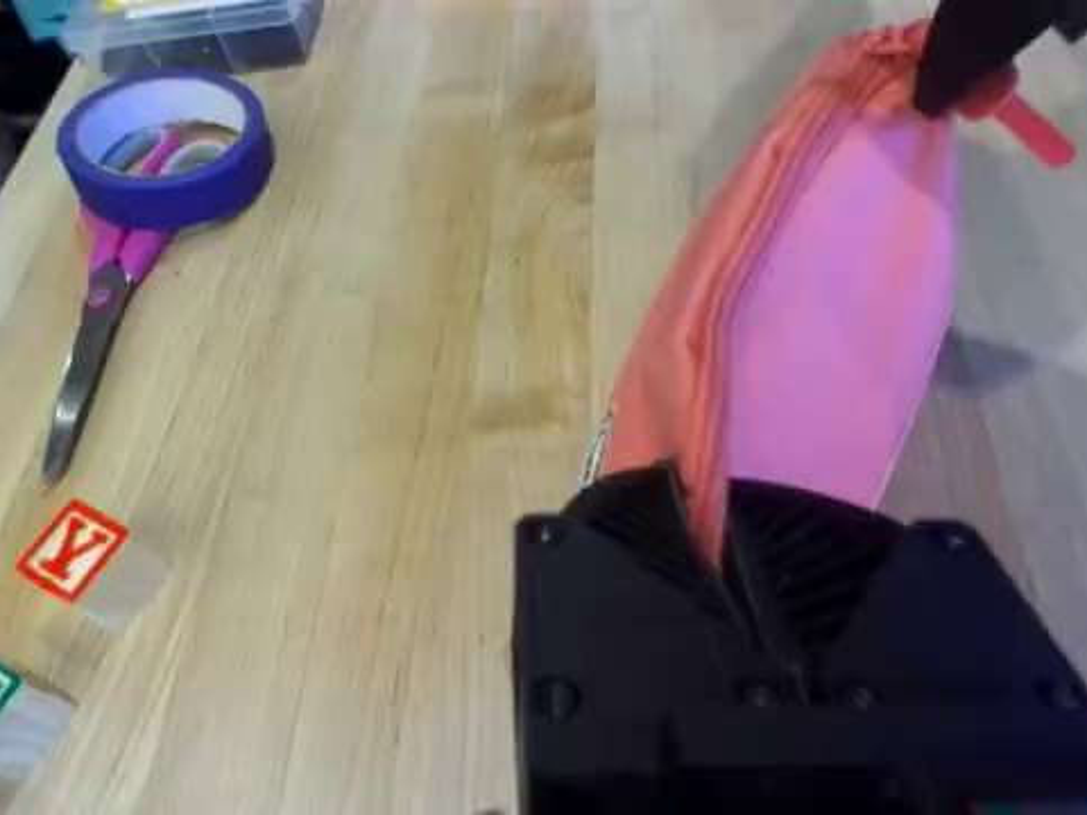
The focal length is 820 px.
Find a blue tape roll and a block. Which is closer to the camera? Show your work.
Blue tape roll: pixel (159, 98), depth: about 42.5 cm
Block: pixel (84, 562), depth: about 27.4 cm
Depths: 27.4 < 42.5
Closer to the camera: block
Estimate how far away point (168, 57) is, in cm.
46.2
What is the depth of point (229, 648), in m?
0.282
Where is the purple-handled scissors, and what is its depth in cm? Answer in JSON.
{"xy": [125, 247], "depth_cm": 38.7}
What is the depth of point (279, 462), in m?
0.321
